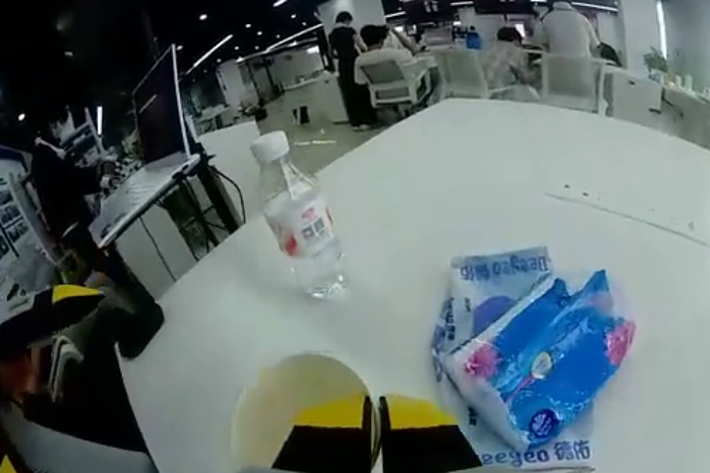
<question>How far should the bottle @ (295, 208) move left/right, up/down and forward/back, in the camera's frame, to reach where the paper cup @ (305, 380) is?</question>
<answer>right: 3.7 cm / down: 10.3 cm / back: 12.2 cm</answer>
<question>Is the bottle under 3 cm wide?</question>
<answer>nope</answer>
